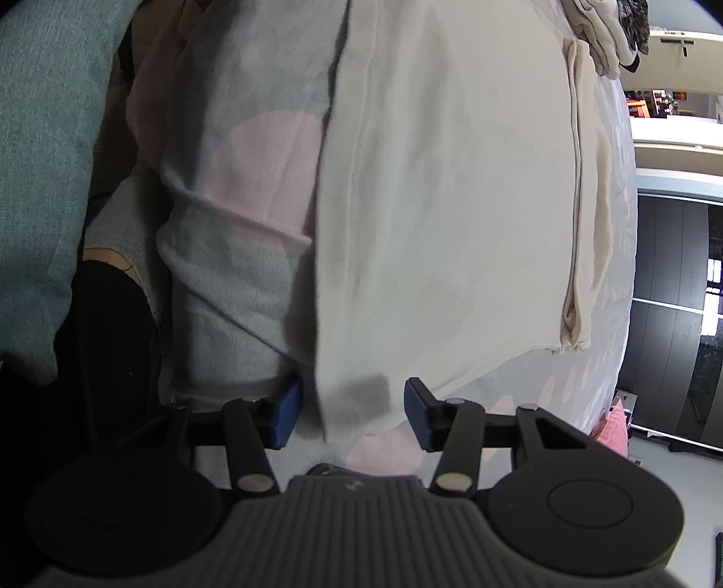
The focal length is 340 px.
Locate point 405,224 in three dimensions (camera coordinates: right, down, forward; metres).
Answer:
(0.028, -0.046, 0.189)

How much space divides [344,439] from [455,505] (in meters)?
0.133

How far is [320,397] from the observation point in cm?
16.2

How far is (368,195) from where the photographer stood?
0.548 feet

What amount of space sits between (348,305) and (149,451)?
12.2 centimetres

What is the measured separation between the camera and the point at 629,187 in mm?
870

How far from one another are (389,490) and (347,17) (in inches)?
8.28

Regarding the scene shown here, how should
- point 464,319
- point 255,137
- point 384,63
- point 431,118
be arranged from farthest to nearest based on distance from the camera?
point 464,319
point 431,118
point 384,63
point 255,137

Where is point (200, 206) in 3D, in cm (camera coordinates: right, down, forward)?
(-6.9, -4.3, 13.4)

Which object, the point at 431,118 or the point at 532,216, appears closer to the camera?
the point at 431,118

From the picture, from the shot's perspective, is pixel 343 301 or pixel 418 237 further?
pixel 418 237

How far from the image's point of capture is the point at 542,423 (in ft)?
0.262

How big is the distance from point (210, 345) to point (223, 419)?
0.225ft

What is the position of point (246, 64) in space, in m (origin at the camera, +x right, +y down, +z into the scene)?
(-0.051, -0.111, 0.123)

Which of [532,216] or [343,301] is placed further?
[532,216]

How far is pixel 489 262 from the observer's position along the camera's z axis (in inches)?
10.01

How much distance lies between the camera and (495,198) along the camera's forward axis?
0.819ft

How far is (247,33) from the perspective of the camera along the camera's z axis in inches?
4.61

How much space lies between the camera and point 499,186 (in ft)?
0.825

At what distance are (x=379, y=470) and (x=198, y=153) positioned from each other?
8.71 inches

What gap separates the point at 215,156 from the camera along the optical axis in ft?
0.427

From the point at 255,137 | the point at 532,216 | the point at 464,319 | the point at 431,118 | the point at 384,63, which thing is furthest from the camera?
the point at 532,216

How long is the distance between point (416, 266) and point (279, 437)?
0.135m
